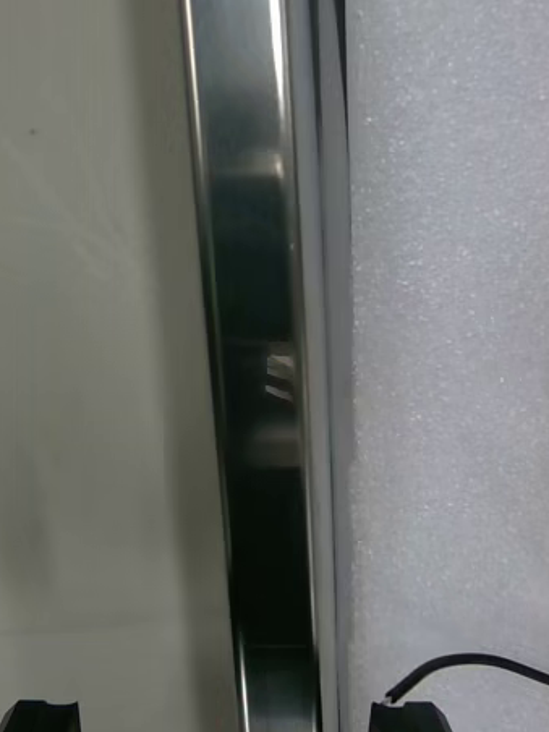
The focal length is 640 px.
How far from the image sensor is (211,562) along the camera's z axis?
0.114 metres

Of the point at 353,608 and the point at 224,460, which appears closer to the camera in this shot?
the point at 224,460

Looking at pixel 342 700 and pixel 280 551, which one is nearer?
pixel 280 551

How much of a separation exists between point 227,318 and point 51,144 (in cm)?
4.3

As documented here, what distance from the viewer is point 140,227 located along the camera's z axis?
0.322 ft

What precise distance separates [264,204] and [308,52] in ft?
0.062

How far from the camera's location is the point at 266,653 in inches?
3.37

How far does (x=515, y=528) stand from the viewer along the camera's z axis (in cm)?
11.2

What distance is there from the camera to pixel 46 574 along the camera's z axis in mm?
113

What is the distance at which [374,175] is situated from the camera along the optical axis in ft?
0.315

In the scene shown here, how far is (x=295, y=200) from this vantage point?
0.245 feet

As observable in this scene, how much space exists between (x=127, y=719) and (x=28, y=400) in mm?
69

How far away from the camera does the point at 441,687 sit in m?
0.118

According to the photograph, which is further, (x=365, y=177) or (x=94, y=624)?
(x=94, y=624)

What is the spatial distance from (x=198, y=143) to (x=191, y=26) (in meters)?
0.012

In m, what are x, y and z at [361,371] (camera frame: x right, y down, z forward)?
(0.014, 0.001, 0.103)

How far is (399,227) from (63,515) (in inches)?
2.91

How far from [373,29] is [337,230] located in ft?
0.089

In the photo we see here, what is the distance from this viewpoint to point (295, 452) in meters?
0.080

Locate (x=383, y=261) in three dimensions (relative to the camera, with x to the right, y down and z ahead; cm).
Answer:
(1.6, -1.6, 9.9)

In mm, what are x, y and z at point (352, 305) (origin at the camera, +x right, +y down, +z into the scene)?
(12, -9, 100)
